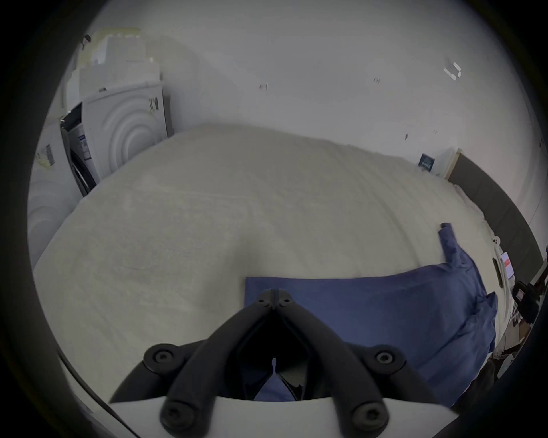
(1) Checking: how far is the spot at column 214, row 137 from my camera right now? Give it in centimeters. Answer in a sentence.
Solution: From the lens, the spot at column 214, row 137 is about 60.8 centimeters away.
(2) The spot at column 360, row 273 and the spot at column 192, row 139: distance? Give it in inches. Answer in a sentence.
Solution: The Euclidean distance from the spot at column 360, row 273 to the spot at column 192, row 139 measures 29.3 inches.
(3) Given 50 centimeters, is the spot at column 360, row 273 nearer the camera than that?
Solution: yes
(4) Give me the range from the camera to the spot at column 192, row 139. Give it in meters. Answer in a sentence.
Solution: From the viewpoint of this photo, the spot at column 192, row 139 is 0.587 meters away.
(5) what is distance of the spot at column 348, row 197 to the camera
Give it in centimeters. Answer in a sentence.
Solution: The spot at column 348, row 197 lies at roughly 36.0 centimeters from the camera.
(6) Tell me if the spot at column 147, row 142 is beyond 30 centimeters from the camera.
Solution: yes
